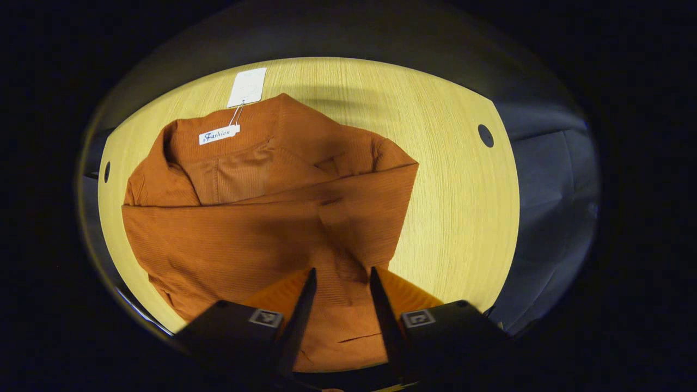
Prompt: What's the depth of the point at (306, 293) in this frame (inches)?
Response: 4.0 inches

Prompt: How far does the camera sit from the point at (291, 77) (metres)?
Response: 0.175 metres

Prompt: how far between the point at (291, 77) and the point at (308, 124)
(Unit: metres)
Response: 0.108 metres

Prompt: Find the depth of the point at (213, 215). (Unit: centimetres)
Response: 14.6 centimetres

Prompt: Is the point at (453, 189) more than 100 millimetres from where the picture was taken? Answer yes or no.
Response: Yes

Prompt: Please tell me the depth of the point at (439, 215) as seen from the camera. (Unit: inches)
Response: 8.6 inches

